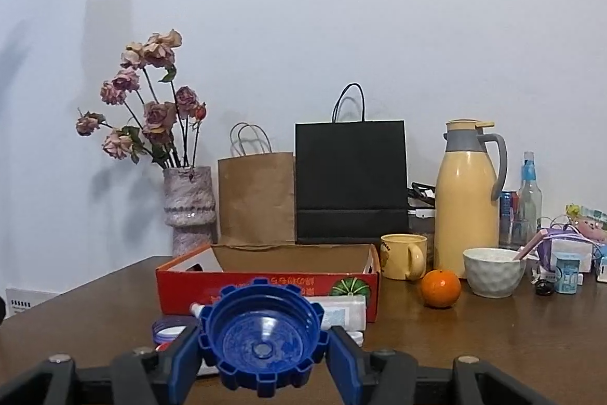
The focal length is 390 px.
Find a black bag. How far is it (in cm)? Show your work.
Position in the image: (350, 180)
Edge pixels: (295, 164), (405, 162)
Apparent size = sqrt((405 - 295)^2 + (164 - 162)^2) = 110 px
True size ≈ 25.2 cm
Distance from the camera = focal length * true size / apparent size = 390 * 25.2 / 110 = 89.3 cm
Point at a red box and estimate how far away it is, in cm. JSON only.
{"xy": [194, 291], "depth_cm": 56.7}
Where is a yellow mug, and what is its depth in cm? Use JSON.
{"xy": [404, 256], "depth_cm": 70.8}
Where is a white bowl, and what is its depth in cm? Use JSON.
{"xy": [493, 271], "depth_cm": 54.4}
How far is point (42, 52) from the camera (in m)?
1.121
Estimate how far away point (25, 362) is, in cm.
40.7
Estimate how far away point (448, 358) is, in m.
0.389
